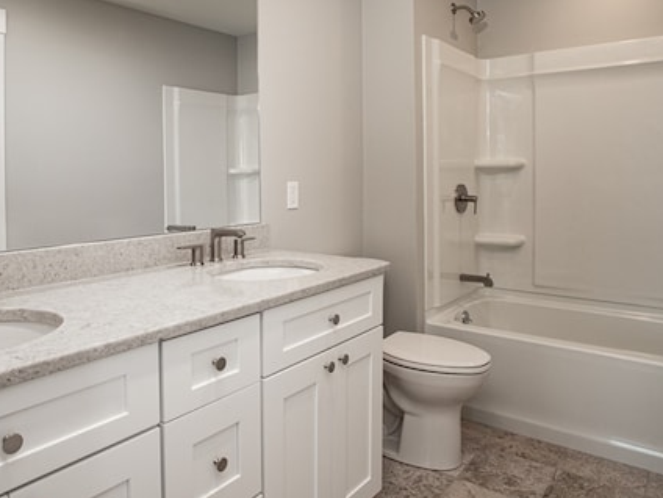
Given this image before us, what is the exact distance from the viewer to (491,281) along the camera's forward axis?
325 centimetres

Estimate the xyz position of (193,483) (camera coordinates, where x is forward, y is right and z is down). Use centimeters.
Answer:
(116, -30, 51)

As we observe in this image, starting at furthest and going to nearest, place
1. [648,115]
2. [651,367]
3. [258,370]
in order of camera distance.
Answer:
[648,115], [651,367], [258,370]

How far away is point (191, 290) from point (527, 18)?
278 cm

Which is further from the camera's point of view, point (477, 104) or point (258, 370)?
point (477, 104)

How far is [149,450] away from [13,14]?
1153 mm

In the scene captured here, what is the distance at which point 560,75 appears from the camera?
3117 millimetres

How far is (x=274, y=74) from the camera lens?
216 centimetres

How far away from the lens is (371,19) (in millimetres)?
2663

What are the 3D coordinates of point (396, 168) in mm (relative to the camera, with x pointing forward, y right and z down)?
(2673, 318, -407)

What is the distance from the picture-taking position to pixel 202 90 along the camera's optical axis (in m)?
1.88

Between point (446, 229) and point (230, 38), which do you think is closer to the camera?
point (230, 38)

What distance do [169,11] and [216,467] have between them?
4.72 feet

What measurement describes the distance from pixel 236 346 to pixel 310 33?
163 centimetres

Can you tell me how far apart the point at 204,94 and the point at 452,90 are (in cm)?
157

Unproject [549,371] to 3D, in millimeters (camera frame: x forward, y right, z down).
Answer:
(2570, 988, 557)

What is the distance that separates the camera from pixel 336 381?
164 centimetres

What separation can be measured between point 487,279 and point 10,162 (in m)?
2.61

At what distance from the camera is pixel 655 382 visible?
2.35 meters

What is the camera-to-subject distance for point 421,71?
2.63 meters

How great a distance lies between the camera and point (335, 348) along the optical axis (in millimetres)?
1631

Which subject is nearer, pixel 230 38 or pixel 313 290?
pixel 313 290

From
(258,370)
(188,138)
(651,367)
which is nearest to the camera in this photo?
(258,370)
